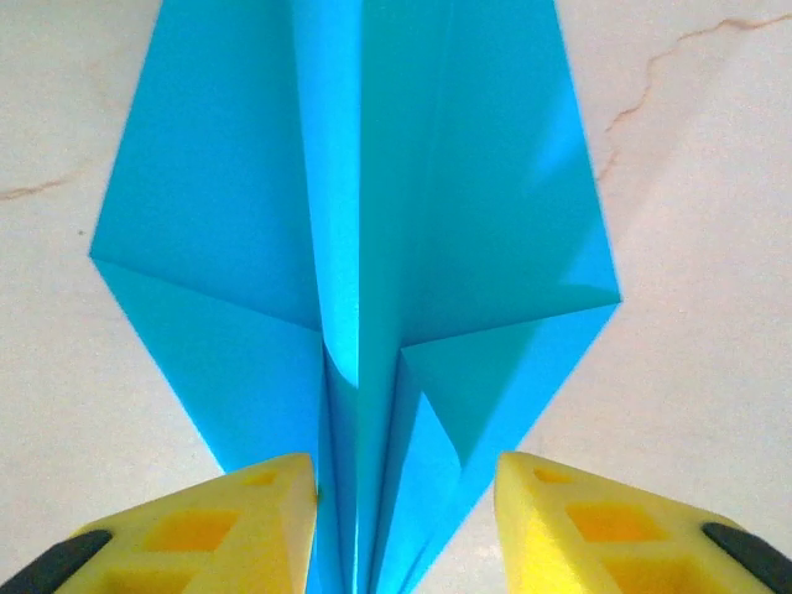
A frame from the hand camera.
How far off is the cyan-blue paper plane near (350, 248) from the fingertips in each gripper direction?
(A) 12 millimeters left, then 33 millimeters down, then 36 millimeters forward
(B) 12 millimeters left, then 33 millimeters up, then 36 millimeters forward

B

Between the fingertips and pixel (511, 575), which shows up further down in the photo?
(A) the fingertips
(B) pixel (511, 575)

B

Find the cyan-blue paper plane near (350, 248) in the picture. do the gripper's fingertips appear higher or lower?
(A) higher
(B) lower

B

